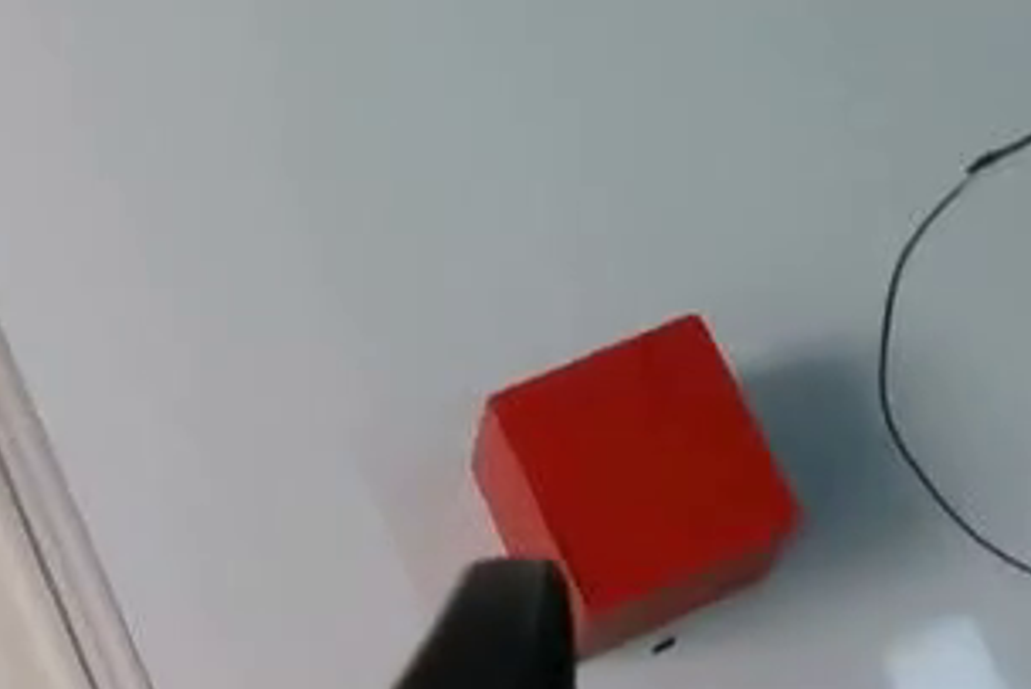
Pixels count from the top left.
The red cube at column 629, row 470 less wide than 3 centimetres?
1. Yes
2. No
2

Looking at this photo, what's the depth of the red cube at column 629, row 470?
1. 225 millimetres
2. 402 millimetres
2

